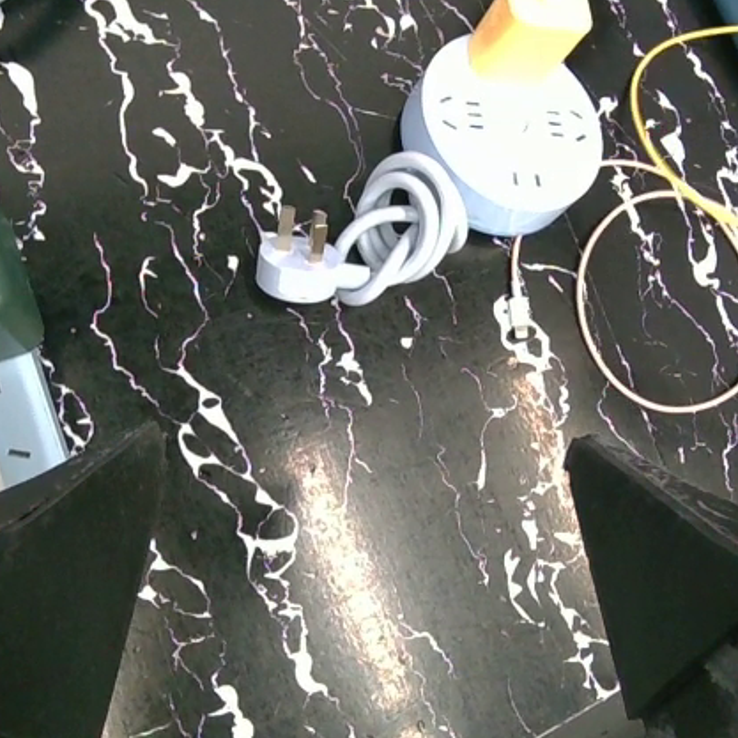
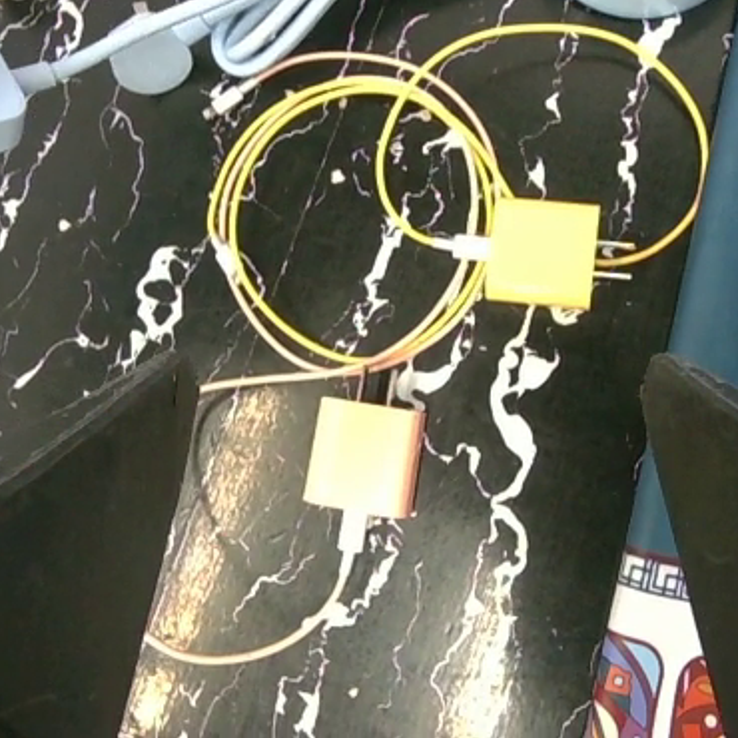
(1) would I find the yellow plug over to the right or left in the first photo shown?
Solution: right
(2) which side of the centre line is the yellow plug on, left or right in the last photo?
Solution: right
